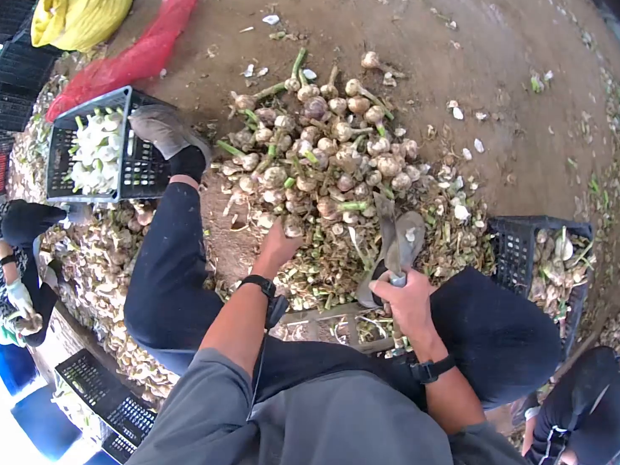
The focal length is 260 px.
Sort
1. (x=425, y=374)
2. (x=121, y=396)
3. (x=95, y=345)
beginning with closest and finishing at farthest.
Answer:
(x=425, y=374) → (x=121, y=396) → (x=95, y=345)

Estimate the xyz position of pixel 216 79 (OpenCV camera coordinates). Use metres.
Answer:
(-0.279, -0.478, 0.663)

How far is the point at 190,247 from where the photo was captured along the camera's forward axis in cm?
47.9

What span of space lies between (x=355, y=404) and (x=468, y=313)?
0.258 m

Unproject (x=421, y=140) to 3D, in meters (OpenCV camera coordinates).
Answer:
(0.310, -0.257, 0.641)

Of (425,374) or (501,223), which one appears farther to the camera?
(501,223)

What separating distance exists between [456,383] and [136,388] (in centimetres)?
124.0

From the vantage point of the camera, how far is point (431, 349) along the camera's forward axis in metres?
0.323

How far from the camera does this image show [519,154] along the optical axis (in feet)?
2.036

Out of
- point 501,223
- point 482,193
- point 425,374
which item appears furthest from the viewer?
point 482,193

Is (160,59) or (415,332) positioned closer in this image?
(415,332)

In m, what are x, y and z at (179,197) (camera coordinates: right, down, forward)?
(-0.283, -0.079, 0.511)

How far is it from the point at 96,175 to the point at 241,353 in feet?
2.232

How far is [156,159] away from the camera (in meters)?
0.626

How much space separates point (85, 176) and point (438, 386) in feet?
3.428

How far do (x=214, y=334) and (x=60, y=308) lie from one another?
1311 millimetres

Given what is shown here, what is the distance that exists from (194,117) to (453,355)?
87.7 centimetres

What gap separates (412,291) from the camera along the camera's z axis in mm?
359

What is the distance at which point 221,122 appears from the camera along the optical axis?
0.691m

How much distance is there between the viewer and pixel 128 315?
340 millimetres

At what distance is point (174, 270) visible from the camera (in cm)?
42.4

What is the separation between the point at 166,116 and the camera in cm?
51.1

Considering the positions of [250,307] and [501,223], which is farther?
[501,223]
